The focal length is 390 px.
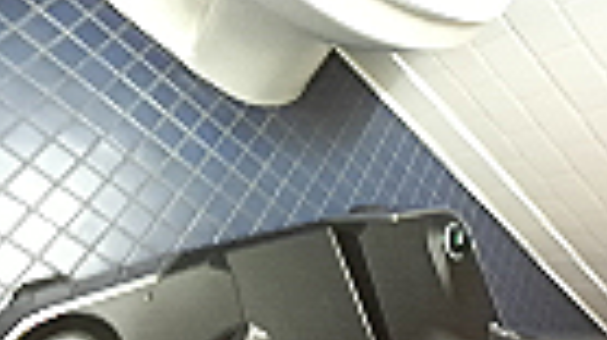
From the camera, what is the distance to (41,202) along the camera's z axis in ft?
1.99

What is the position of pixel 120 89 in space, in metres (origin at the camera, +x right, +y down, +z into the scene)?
(-0.330, -0.145, 0.709)

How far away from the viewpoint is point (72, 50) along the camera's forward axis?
0.69 meters

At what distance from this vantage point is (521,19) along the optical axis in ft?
2.35

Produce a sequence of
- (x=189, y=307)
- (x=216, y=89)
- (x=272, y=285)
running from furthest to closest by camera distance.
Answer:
(x=216, y=89) > (x=272, y=285) > (x=189, y=307)

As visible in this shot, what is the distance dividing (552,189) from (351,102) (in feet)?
1.74

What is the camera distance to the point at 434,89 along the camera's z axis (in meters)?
0.89

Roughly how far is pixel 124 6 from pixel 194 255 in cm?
49.4

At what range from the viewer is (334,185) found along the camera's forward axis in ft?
2.94

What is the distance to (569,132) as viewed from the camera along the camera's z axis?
82.0 centimetres

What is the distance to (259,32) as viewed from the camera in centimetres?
67.5

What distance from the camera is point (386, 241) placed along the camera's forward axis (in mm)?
570

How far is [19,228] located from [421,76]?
806 mm

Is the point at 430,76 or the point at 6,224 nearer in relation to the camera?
the point at 6,224

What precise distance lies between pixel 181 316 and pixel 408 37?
394 mm

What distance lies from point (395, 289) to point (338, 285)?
0.263 feet

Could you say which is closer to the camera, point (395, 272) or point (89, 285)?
point (89, 285)

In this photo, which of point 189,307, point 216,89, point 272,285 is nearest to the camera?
point 189,307

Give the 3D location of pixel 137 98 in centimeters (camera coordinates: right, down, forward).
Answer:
(-30.3, -13.1, 72.1)

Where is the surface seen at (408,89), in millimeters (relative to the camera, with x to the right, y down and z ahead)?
(243, -187, 923)

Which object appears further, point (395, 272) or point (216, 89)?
point (216, 89)

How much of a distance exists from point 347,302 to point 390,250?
99 millimetres

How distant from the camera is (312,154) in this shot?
2.905ft
